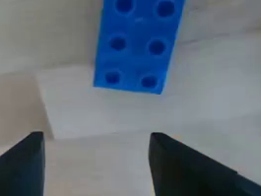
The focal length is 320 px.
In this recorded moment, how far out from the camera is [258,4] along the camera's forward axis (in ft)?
0.512

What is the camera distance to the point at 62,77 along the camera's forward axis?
17.1 cm

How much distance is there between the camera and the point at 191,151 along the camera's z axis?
9.2 centimetres

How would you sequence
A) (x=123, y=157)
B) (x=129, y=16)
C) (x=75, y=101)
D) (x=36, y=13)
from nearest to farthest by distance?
(x=129, y=16)
(x=36, y=13)
(x=75, y=101)
(x=123, y=157)

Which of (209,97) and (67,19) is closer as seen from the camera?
(67,19)

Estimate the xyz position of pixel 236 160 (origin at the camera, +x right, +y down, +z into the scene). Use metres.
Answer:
(0.061, 0.037, 0.203)

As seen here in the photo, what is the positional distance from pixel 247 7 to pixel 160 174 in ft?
0.313

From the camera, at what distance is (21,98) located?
176 mm

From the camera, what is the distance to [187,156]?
0.088m

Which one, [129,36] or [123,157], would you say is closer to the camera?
[129,36]

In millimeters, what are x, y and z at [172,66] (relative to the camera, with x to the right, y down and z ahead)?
(21, -16, 170)

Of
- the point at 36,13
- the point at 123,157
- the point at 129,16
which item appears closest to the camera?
the point at 129,16

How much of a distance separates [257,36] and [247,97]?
0.034 meters

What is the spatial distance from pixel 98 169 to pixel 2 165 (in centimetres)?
13.7

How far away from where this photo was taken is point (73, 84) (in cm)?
17.3

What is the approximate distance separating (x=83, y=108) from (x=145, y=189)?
7.2 cm

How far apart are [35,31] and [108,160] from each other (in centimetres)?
9.3

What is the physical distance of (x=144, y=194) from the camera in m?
0.217

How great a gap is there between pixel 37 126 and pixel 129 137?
0.183 feet

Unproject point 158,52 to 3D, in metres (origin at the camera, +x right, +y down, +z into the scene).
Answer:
(0.011, -0.019, 0.136)

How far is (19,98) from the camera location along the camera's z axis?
17.7 centimetres

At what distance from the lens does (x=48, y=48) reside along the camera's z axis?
162 mm

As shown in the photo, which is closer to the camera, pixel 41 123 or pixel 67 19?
pixel 67 19
